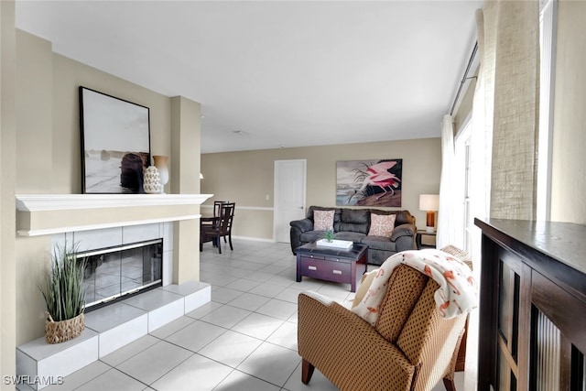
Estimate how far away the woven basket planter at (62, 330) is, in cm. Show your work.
Edges: (45, 327), (84, 327)
Physical size ≈ 27.6 cm
Apparent size = 84 − 45 = 39 px
Focal length ≈ 260 px
Depth = focal length × physical size / apparent size = 260 × 27.6 / 39 = 184.0 cm
